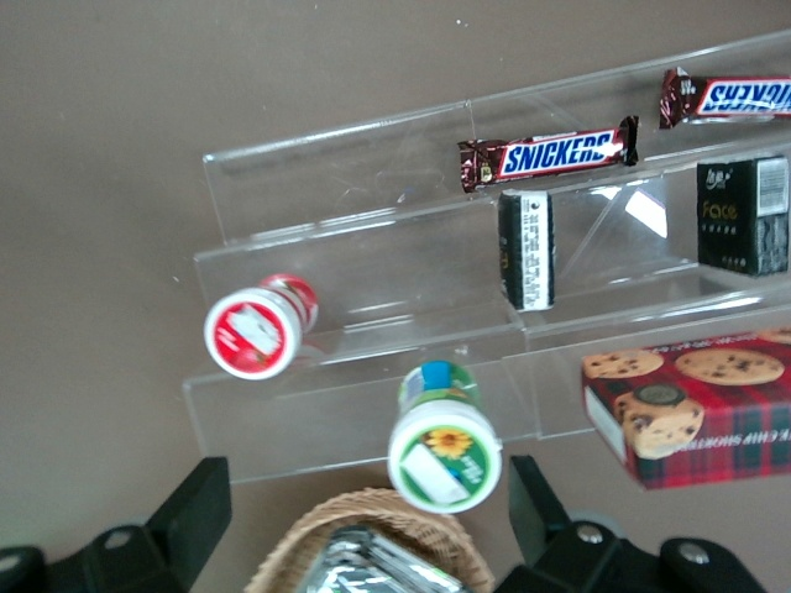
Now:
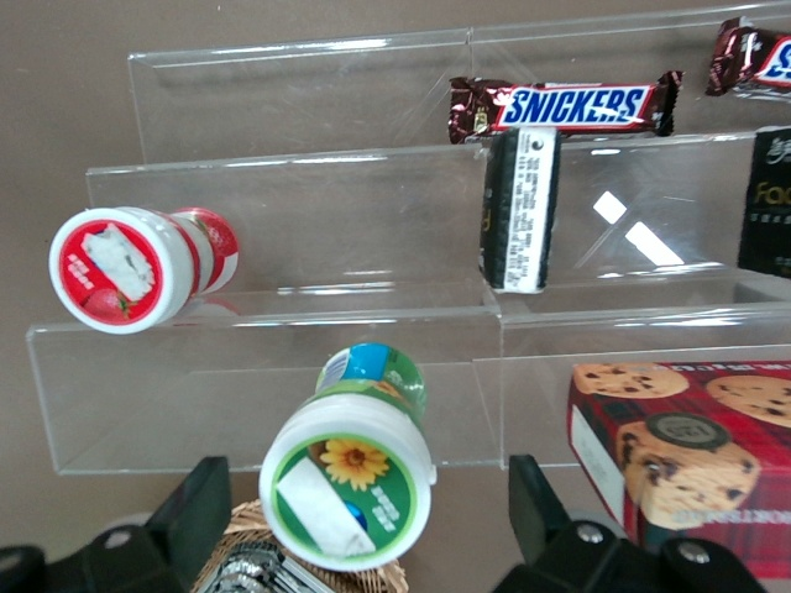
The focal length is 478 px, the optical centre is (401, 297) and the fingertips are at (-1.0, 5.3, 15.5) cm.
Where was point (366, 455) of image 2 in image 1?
[456, 436]
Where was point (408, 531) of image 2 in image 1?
[487, 482]
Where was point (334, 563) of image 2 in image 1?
[442, 509]
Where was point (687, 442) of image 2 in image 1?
[659, 402]
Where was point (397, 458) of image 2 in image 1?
[475, 437]
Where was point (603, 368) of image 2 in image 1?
[603, 357]
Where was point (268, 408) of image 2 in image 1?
[363, 416]
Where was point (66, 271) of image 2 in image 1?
[218, 341]
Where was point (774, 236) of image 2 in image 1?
[719, 242]
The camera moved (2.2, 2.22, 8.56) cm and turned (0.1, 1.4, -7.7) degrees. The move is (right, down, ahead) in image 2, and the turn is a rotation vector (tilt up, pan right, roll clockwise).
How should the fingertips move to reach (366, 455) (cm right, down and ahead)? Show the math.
Match in image 1: (456, 436)
Lens distortion: small
With the camera's turn undone = (456, 436) rotated by (-0.1, -1.4, 7.7) degrees = (425, 442)
Shift in x = 425 − 366 = 59 px
Pixels from centre = 425 − 401 = 24 px
Depth = (focal length × move right − pixels from centre × move ahead) ÷ shift = (478 × 2.2 − 24 × 8.56) ÷ 59 = (1051.6 − 205.44) ÷ 59 = 846.16 ÷ 59 = 14.3 cm
Right of the camera = (x − centre x) × depth ÷ focal length = (366 − 401) × 14.3 ÷ 478 = -1.0 cm
Down from the camera = (y − centre y) × depth ÷ focal length = (455 − 297) × 14.3 ÷ 478 = 4.7 cm
Offset = (right, down, depth) − fingertips = (-1.0, 4.7, 14.3) − (-1.0, 5.3, 15.5) = (0.0, -0.6, -1.2) cm
Between the fingers? yes
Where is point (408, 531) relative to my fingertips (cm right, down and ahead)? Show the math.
Match in image 1: (487, 482)
Lens distortion: small
With the camera's turn undone = (487, 482) rotated by (-0.1, -1.4, 7.7) degrees = (450, 491)
Shift in x = 450 − 408 = 42 px
Pixels from centre = 450 − 401 = 49 px
Depth = (focal length × move right − pixels from centre × move ahead) ÷ shift = (478 × 2.2 − 49 × 8.56) ÷ 42 = (1051.6 − 419.44) ÷ 42 = 632.16 ÷ 42 = 15.1 cm
Right of the camera = (x − centre x) × depth ÷ focal length = (408 − 401) × 15.1 ÷ 478 = 0.2 cm
Down from the camera = (y − centre y) × depth ÷ focal length = (531 − 297) × 15.1 ÷ 478 = 7.4 cm
Offset = (right, down, depth) − fingertips = (0.2, 7.4, 15.1) − (-1.0, 5.3, 15.5) = (1.2, 2.1, -0.4) cm
Between the fingers? no
